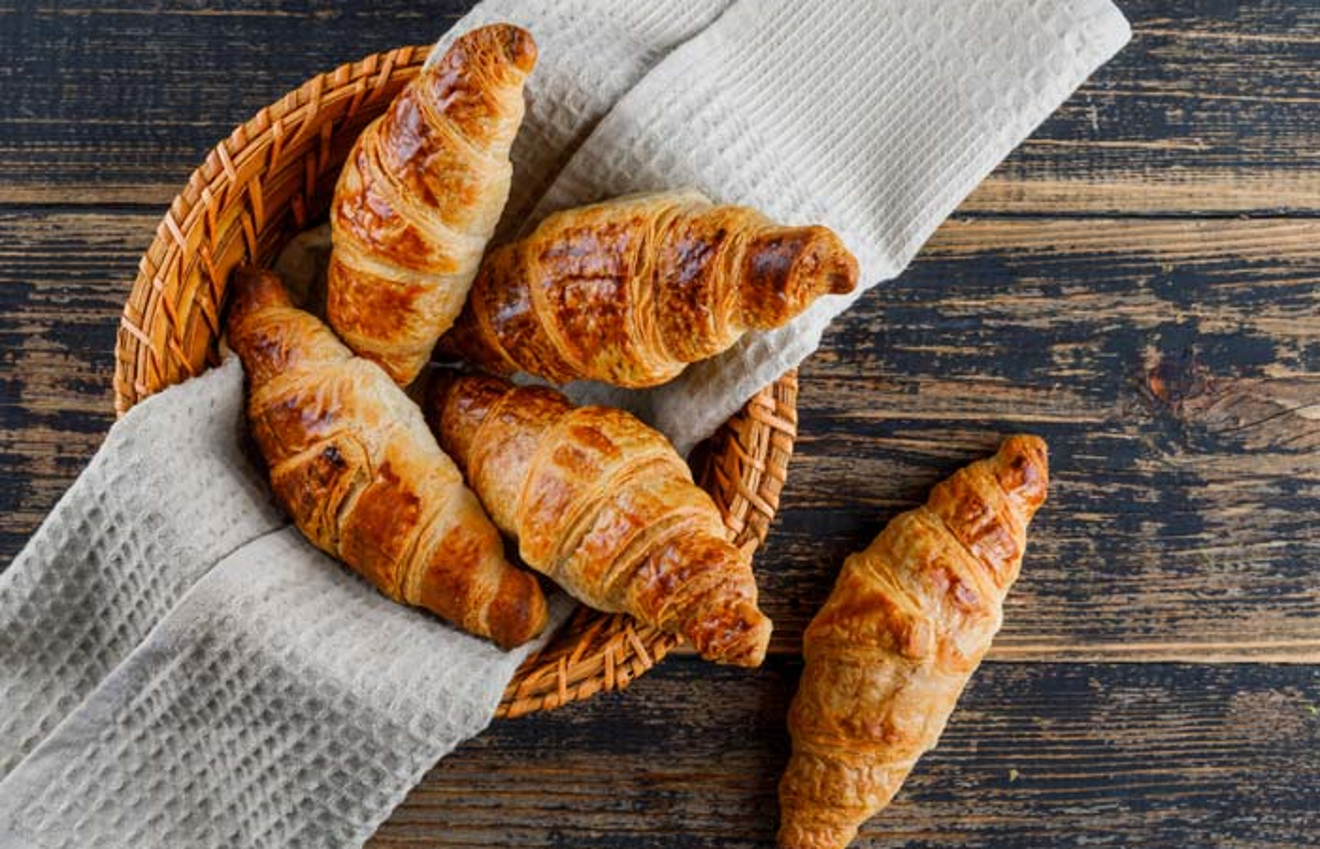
Q: Which sits in front relative to the camera, the spot at x=1058, y=589 or the croissant @ x=642, y=289?
A: the croissant @ x=642, y=289
Q: The spot at x=1004, y=697 vs the spot at x=760, y=459, which is nearer the lens?
A: the spot at x=760, y=459
Q: Does the gap between the lens and the spot at x=696, y=21 exceed 100 centimetres?
A: no
Q: What is the true 3D distance from the croissant @ x=642, y=289 to the spot at x=1058, y=589, in cm?
A: 24.2 centimetres
Q: Give an estimate of the distance between the spot at x=696, y=21 and the spot at x=760, y=459. Give it in cm.
A: 16.0 centimetres
